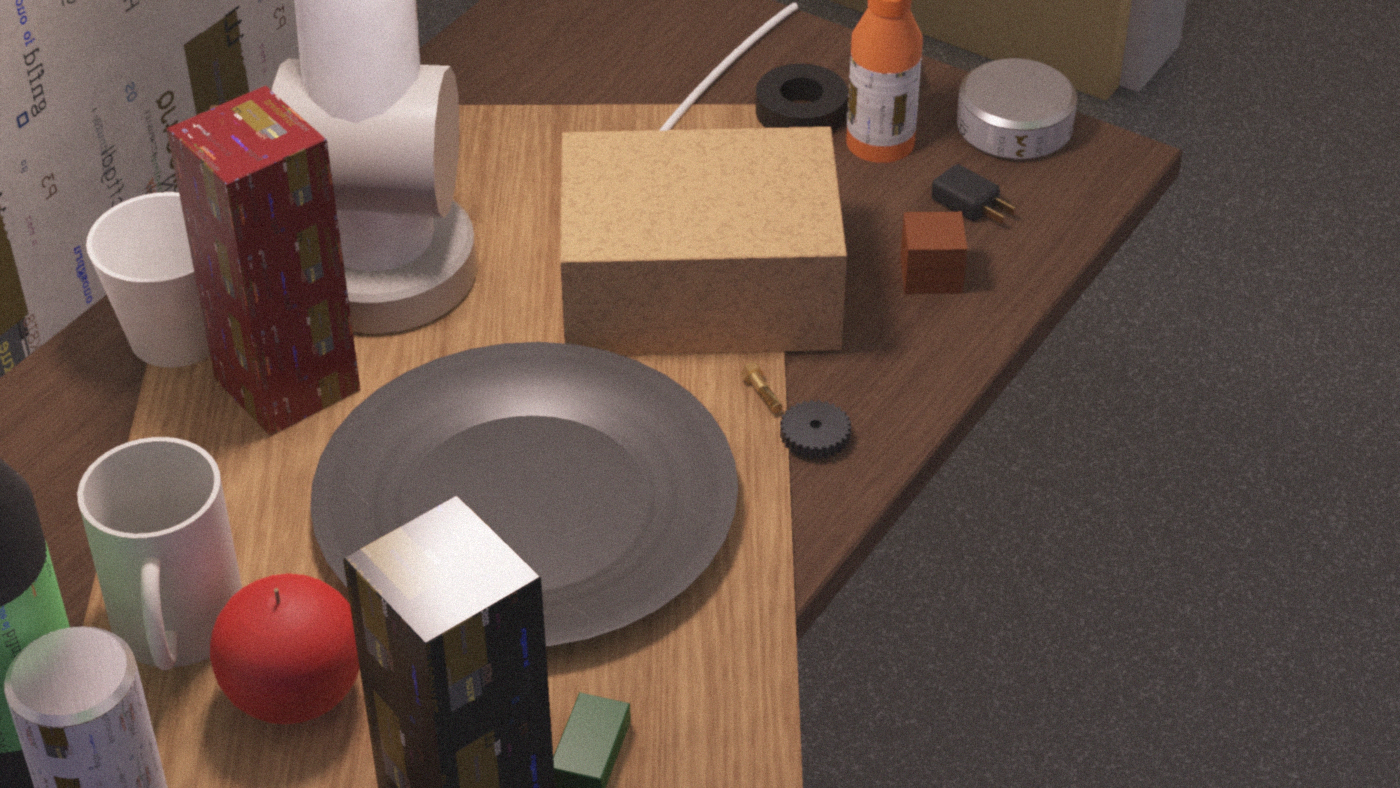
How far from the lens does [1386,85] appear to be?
2.872 metres

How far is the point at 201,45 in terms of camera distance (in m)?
1.925

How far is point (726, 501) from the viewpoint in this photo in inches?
56.72

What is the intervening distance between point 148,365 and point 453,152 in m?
0.244

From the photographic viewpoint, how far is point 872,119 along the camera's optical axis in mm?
1690

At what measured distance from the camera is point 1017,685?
219.3cm

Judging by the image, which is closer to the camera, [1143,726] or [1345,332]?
[1143,726]

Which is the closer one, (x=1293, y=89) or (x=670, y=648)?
(x=670, y=648)

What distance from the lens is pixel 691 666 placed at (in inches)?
53.86

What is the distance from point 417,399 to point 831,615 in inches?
32.70

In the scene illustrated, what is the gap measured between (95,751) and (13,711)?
0.046 meters

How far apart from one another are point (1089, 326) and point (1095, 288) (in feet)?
0.210

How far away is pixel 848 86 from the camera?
1782 mm

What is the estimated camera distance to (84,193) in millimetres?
1872

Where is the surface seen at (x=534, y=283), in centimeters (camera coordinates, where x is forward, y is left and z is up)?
(161.3, 11.3, 7.5)

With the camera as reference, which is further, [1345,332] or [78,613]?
[1345,332]

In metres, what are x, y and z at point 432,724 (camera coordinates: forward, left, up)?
(1.165, 0.131, -0.162)

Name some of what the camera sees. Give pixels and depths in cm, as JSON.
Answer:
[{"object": "plate", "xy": [541, 473], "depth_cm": 147.6}, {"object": "block", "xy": [591, 742], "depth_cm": 130.6}]
